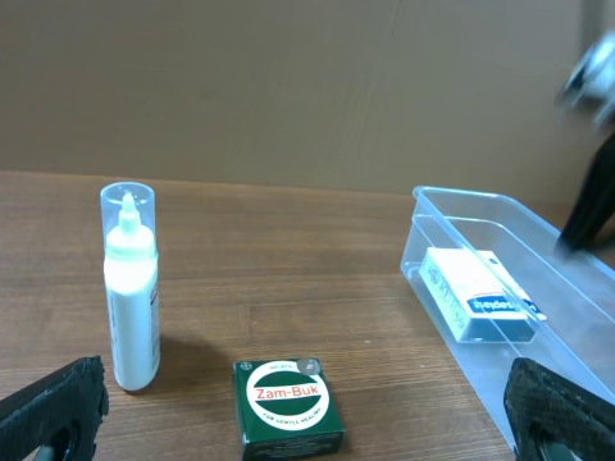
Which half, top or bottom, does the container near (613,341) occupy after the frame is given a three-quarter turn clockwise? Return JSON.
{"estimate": "top"}
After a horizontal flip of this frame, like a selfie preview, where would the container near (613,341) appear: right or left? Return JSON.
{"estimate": "left"}
